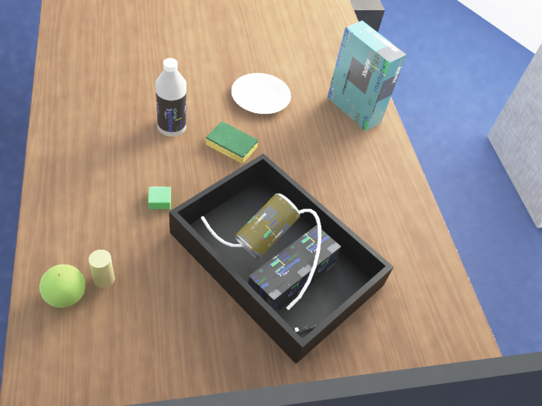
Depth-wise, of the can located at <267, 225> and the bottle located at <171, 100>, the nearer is the can.
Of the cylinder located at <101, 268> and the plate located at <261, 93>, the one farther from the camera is the plate.
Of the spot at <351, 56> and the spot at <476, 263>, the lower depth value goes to the spot at <351, 56>.
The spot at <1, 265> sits 6.4 feet from the camera.
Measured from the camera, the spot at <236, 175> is 4.1 feet away.
